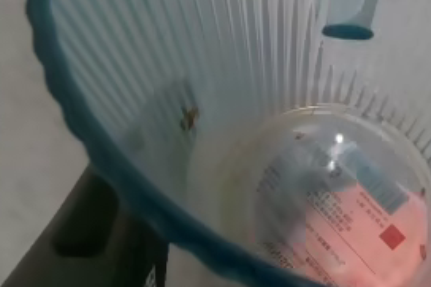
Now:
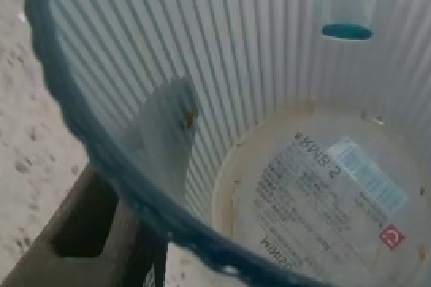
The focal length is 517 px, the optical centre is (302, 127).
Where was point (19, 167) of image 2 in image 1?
out of view
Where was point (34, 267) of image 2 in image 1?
on the gripper
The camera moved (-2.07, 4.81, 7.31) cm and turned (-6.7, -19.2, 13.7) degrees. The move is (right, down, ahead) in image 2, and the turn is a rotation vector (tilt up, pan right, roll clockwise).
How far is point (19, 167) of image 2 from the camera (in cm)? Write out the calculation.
Match in image 1: out of view, so can't triangulate
Estimated depth ≈ 19.8 cm
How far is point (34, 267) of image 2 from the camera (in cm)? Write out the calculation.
Match in image 1: it moves with the camera, so can't triangulate
Estimated depth ≈ 7.6 cm
